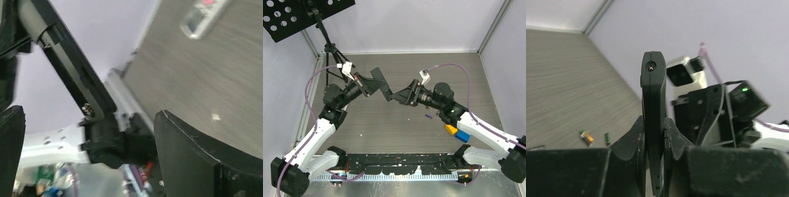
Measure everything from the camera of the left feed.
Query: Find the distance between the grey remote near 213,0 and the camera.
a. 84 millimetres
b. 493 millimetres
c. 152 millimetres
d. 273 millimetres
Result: b.
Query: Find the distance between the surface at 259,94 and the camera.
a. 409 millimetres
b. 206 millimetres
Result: a.
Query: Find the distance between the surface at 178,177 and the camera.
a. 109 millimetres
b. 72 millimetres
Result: a.
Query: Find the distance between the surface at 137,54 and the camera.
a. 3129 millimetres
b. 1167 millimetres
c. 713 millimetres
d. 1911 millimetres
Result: c.
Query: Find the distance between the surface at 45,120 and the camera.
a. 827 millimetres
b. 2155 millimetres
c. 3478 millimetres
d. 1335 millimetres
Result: a.
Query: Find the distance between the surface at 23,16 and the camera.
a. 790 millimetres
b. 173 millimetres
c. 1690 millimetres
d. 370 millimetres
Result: b.
